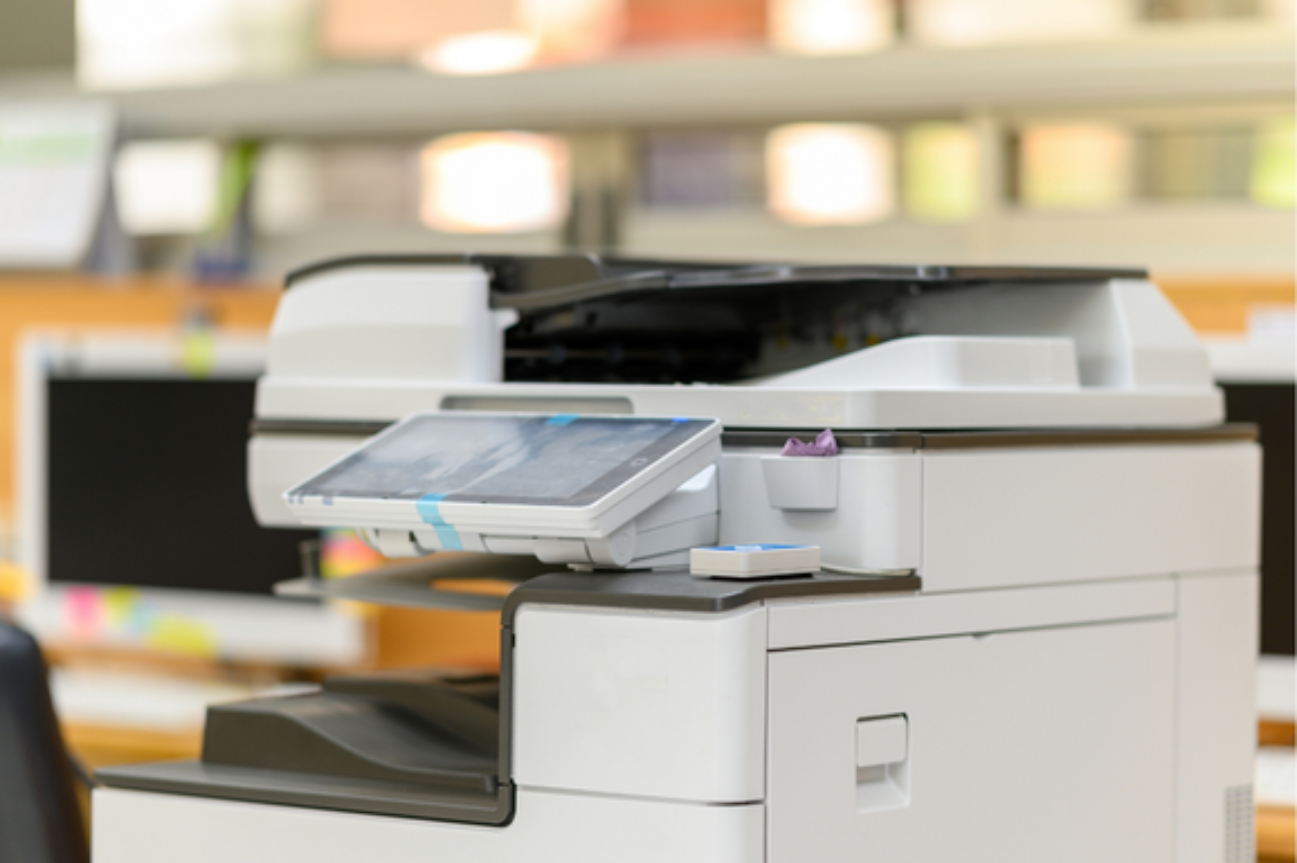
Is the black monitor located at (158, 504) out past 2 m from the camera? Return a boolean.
True
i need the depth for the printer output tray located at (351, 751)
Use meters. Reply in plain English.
1.63 m, roughly.
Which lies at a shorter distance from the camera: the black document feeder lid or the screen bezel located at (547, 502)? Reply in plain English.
Should be the screen bezel.
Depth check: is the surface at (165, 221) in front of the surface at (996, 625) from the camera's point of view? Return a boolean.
False
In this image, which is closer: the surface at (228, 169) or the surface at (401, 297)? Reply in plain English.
It looks like the surface at (401, 297) is nearer.
